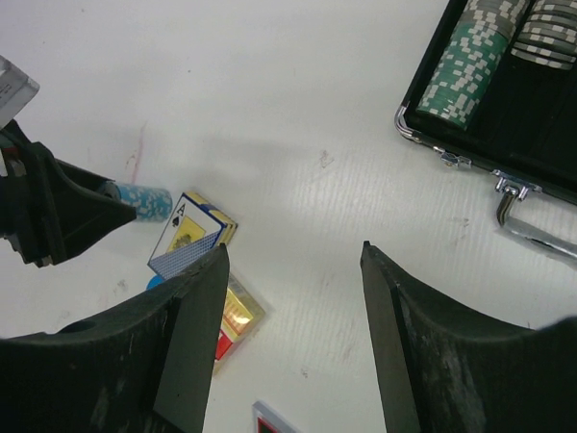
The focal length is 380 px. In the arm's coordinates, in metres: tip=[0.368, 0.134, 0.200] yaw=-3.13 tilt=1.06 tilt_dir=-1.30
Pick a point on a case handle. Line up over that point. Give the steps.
Case handle: at (514, 190)
Where the gripper would land: (394, 254)
Error right in the picture ≈ 0.091 m
Error up in the picture ≈ 0.043 m
Picture right, in the arm's axes = (cos(yaw), sin(yaw)) = (cos(-3.13), sin(-3.13)) = (-1.000, -0.012)
Picture up, in the arm's axes = (-sin(yaw), cos(yaw)) = (0.012, -1.000)
Move = error right × picture right + error up × picture up = 0.091 × (-1.000, -0.012) + 0.043 × (0.012, -1.000) = (-0.090, -0.044) m
New position = tip + move = (0.368, 0.134) + (-0.090, -0.044) = (0.278, 0.090) m
Distance to move = √((-0.090)² + (-0.044)²) = 0.100 m
Lined up before the move (within 0.02 m)? 0.100 ≥ 0.02, so no
